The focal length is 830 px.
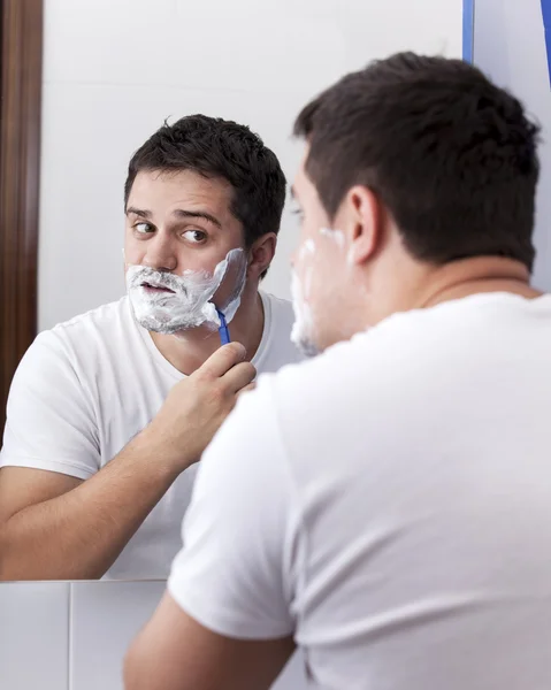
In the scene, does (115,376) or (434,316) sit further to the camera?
(115,376)

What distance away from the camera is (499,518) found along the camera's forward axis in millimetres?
455

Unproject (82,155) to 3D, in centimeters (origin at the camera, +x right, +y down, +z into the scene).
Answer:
(-22, -21, 94)

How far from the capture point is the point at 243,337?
979 millimetres

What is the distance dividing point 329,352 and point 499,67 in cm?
76

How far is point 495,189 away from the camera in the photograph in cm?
55

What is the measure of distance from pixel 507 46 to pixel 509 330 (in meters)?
0.79

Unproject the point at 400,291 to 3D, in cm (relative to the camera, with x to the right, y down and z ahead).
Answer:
(9, -4, 57)

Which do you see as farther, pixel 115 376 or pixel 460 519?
pixel 115 376

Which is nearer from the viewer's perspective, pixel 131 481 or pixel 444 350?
pixel 444 350

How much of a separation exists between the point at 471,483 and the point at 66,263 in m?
0.60

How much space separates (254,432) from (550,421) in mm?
167

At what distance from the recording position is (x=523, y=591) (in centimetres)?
46

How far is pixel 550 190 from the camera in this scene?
3.70 ft

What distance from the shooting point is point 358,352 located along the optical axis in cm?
48

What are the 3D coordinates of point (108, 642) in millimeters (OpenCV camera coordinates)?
(-181, 322, 901)

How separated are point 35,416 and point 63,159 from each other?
289 mm

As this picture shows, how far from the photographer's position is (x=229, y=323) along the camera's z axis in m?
0.99

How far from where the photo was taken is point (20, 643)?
2.91 ft

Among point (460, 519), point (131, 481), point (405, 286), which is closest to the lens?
point (460, 519)

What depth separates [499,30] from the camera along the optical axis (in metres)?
1.13

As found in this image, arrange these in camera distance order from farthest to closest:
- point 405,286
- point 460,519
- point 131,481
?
point 131,481 → point 405,286 → point 460,519

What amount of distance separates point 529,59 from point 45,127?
656 mm
